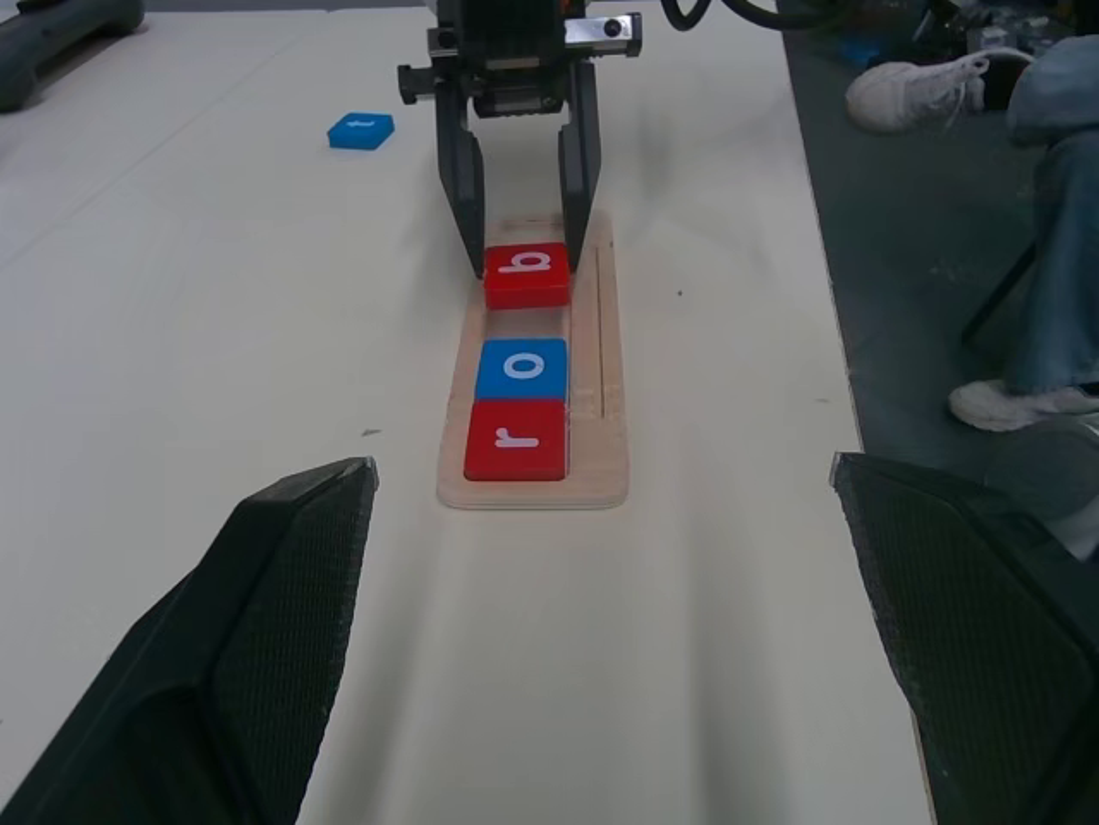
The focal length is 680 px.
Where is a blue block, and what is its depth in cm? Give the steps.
Pixel: (358, 129)
Opposite edges: (328, 131), (394, 131)
Size in the image = 394 - 328 = 66 px
Real size ≈ 3.7 cm
Depth = focal length × real size / size in the image = 680 × 3.7 / 66 = 38.1 cm
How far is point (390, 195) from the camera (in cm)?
34.8
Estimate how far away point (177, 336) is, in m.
0.277
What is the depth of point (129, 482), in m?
0.223
